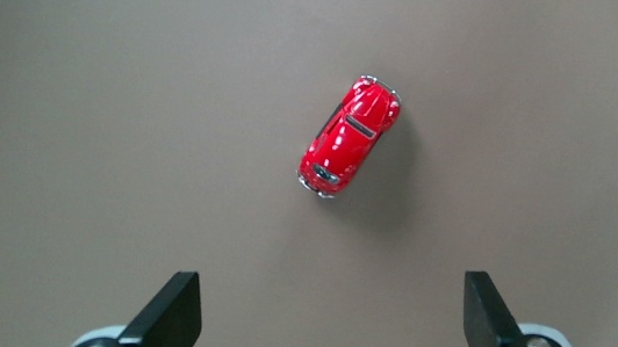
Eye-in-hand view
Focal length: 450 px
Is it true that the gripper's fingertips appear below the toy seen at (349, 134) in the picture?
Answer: Yes.
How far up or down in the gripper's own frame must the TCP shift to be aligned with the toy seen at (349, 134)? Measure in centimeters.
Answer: You'd move 2.6 cm up.
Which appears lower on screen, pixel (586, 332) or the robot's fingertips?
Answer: In the image, pixel (586, 332) appears lower than the robot's fingertips.
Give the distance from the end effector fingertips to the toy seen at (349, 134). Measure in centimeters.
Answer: Something like 20.7 cm.
